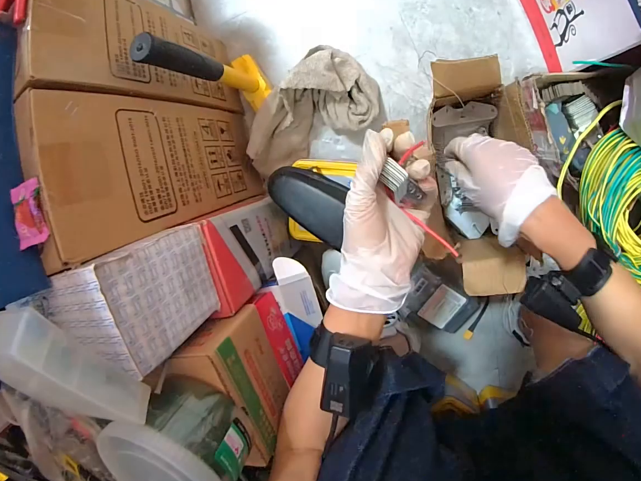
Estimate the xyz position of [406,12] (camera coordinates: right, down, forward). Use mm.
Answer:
(144, -373, 455)

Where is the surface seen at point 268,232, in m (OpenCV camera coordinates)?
(-0.068, -0.010, 0.436)

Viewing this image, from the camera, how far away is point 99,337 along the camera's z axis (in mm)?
205

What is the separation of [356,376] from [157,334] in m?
0.16

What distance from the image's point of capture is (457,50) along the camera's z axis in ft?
1.49

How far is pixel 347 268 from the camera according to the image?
0.921 ft

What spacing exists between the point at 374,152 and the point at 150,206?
0.707 feet

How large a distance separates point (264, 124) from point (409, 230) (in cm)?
31.0

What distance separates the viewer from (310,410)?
11.91 inches

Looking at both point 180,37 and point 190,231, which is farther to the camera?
point 180,37

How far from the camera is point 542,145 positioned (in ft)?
1.36

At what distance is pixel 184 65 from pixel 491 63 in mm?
334

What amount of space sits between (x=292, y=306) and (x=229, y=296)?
0.10 meters

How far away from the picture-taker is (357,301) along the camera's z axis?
27.9 cm

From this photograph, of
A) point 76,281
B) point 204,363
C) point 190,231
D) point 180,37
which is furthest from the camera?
point 180,37

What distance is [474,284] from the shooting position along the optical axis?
38.9cm

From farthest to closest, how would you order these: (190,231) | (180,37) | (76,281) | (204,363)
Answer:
1. (180,37)
2. (190,231)
3. (204,363)
4. (76,281)

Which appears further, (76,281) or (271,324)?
(271,324)

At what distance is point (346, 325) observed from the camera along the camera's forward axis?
0.952 feet

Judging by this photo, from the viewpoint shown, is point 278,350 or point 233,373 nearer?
point 233,373

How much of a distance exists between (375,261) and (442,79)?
0.733 ft

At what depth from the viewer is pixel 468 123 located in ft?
1.35

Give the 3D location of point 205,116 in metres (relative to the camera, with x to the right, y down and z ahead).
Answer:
(-0.157, -0.170, 0.427)
